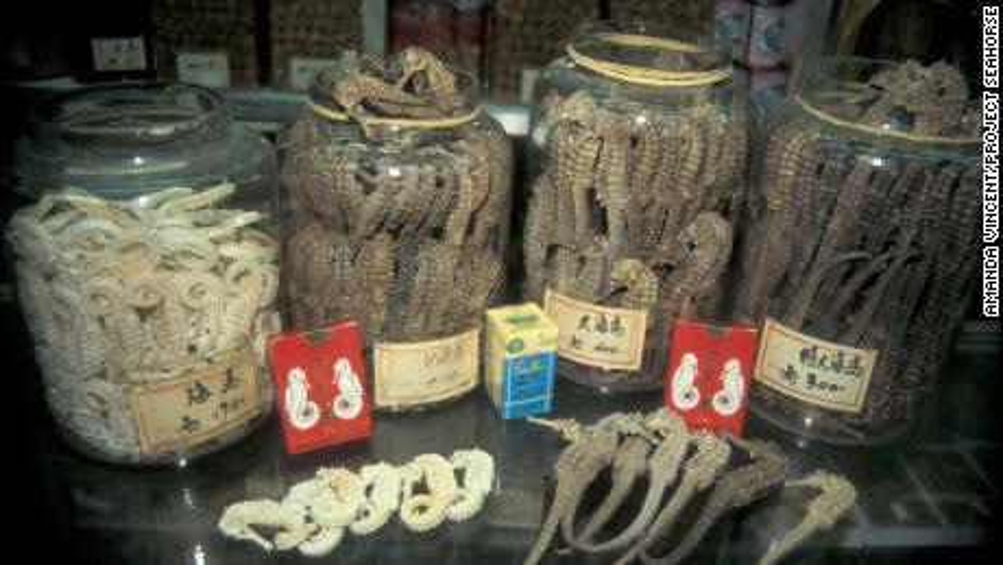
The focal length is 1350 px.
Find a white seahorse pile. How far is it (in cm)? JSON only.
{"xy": [367, 502], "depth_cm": 97.3}
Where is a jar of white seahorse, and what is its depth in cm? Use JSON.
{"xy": [149, 267], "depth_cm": 92.6}
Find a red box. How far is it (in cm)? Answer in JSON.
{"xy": [321, 387], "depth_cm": 99.2}
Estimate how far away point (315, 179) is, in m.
0.977
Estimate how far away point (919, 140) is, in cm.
96.9
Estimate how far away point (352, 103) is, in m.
0.967
